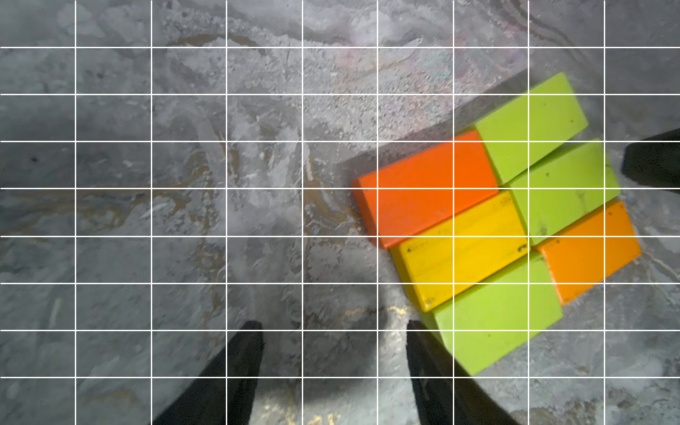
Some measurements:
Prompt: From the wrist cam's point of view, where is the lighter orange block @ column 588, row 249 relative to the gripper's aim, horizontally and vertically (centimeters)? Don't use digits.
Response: Right twelve centimetres, then up two centimetres.

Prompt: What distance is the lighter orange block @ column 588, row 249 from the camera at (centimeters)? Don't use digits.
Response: Eleven centimetres.

